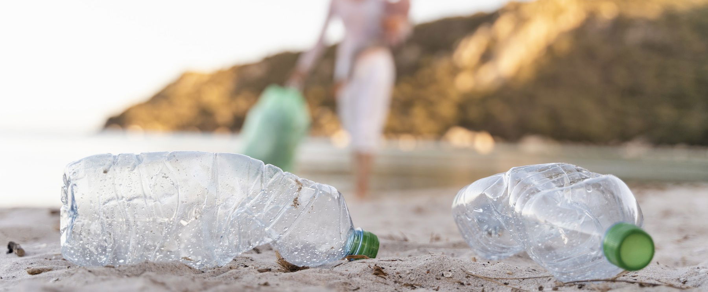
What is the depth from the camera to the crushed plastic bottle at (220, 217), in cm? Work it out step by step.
Opposite edges: (60, 237), (376, 237)
Actual size parallel to the image plane: about 28.2 cm
Size in pixels = 376 - 60 = 316 px
Focal length: about 720 px
Distance from the camera = focal length * actual size / size in pixels = 720 * 28.2 / 316 = 64.3 cm
